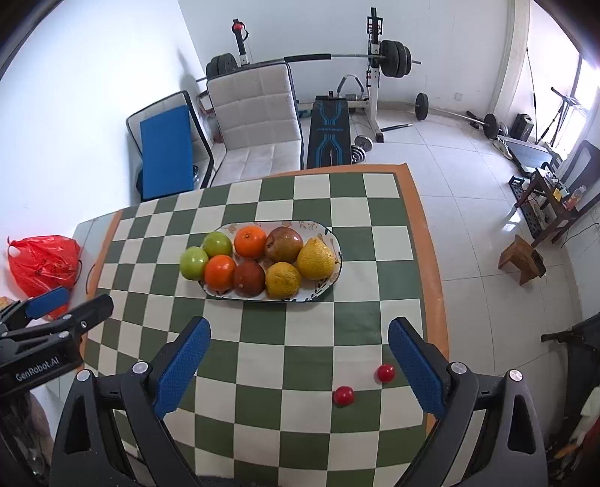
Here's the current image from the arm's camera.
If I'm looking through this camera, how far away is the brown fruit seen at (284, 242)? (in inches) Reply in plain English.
The brown fruit seen at (284, 242) has a depth from the camera of 14.7 inches.
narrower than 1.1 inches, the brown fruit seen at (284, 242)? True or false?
false
